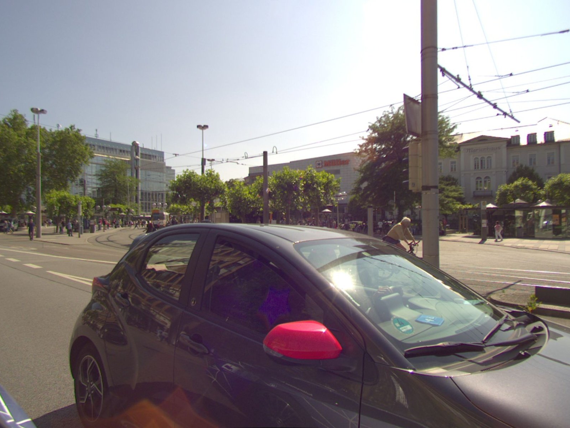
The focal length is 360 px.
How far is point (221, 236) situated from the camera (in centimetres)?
3060

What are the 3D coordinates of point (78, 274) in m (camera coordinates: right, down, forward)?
(-5.89, 1.67, 10.02)

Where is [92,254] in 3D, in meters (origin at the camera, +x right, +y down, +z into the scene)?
(-9.19, 1.89, 16.73)

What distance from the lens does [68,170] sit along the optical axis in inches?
2296

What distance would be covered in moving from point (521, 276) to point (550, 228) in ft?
90.7

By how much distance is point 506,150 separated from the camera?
61791 millimetres

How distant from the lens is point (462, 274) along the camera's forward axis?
1053 cm

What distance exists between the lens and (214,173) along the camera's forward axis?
1154 inches

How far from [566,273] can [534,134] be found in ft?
202

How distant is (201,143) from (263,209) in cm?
1702

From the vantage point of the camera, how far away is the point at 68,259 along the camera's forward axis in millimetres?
14004

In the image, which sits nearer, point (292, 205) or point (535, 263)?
point (535, 263)

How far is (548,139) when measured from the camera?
193ft

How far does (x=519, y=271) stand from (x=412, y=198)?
3054cm

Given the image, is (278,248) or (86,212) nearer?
(278,248)

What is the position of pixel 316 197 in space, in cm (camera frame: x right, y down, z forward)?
(219, -111, 2486)

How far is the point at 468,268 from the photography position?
11909mm

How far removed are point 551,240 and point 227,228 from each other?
2481 centimetres

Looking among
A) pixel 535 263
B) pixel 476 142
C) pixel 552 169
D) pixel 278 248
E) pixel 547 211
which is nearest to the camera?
pixel 535 263

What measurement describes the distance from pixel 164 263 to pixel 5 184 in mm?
49411

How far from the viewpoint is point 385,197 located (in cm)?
4217

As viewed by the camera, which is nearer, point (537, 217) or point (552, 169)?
point (537, 217)

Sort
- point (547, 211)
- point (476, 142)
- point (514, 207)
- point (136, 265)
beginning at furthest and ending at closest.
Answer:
1. point (476, 142)
2. point (514, 207)
3. point (547, 211)
4. point (136, 265)
